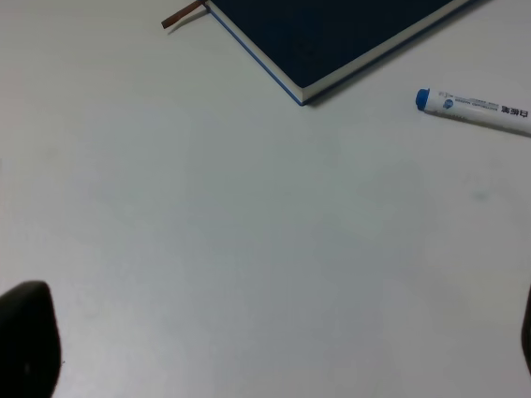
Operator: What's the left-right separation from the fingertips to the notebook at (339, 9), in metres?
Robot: Right by 0.058m.
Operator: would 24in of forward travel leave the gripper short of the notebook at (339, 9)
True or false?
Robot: False.
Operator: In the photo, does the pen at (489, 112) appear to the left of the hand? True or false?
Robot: False.
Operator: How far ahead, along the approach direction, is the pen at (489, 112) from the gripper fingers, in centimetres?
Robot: Approximately 30.3cm.
